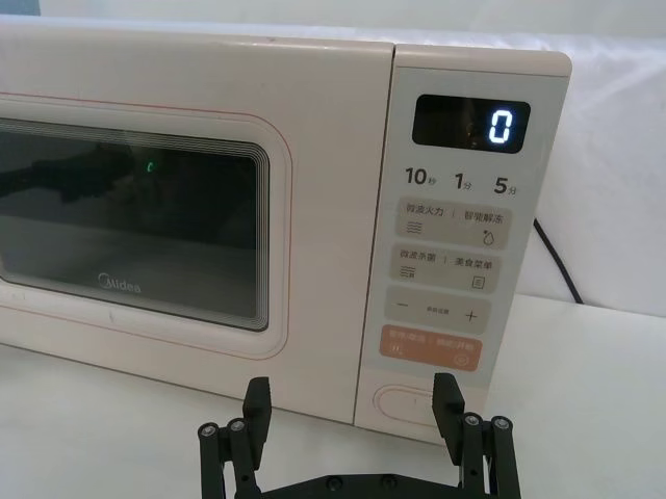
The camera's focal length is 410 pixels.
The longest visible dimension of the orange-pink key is 2.3in.
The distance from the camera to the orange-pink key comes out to 9.7in.
